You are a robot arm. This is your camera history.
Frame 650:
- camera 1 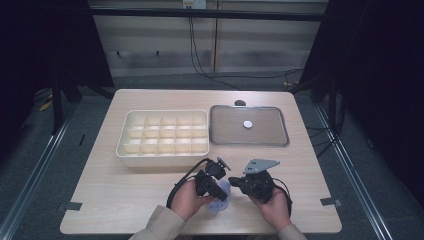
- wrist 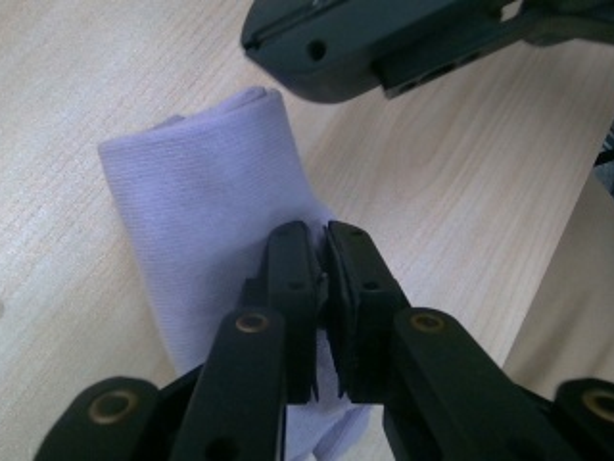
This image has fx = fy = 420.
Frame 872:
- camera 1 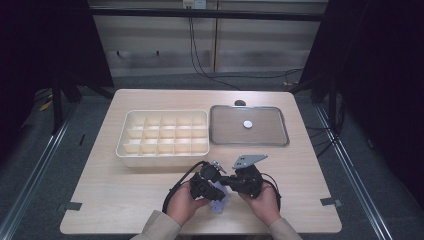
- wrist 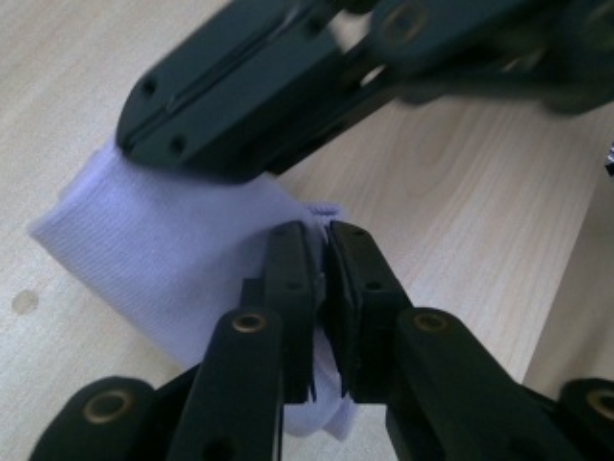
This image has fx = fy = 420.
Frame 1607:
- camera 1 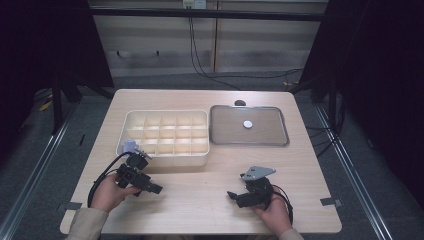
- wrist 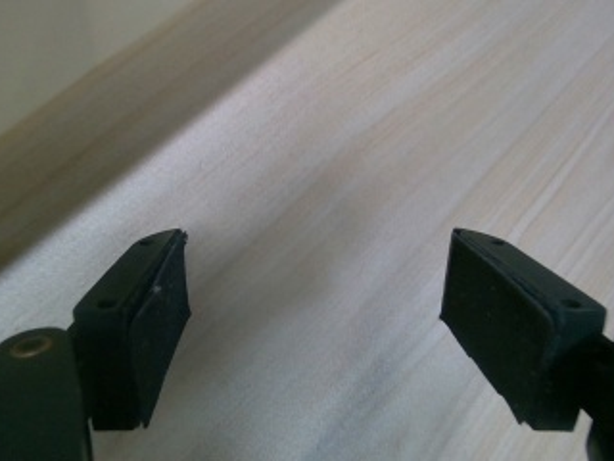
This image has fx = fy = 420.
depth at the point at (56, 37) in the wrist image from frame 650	0.108 m
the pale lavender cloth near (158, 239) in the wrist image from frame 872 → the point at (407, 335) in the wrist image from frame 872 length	0.052 m
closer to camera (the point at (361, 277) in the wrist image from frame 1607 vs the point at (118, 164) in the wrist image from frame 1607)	The point at (118, 164) in the wrist image from frame 1607
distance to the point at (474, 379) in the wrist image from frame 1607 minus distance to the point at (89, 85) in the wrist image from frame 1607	0.041 m
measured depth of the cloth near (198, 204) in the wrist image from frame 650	0.079 m
